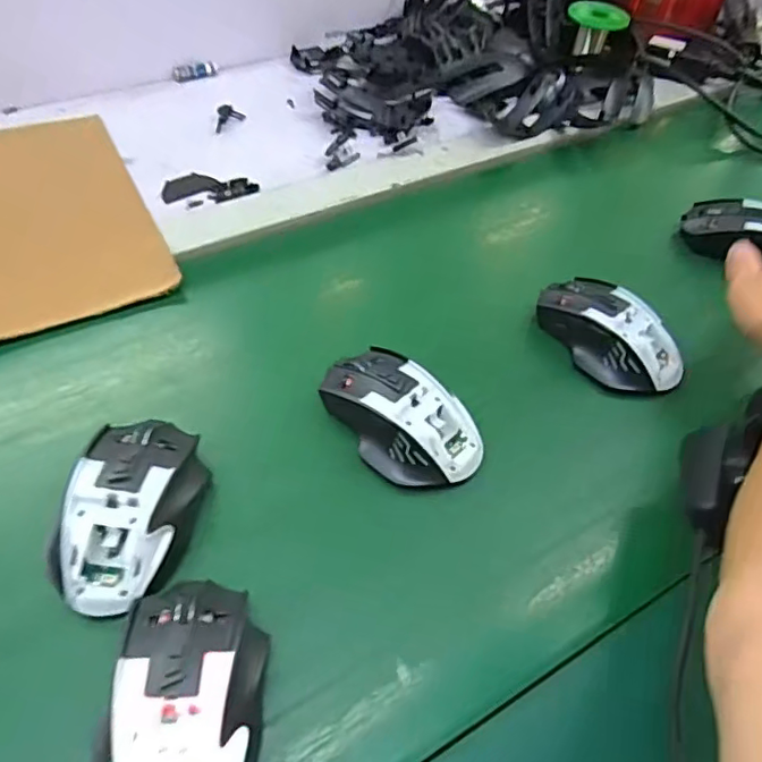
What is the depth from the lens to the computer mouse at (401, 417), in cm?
41.9
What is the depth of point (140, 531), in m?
0.35
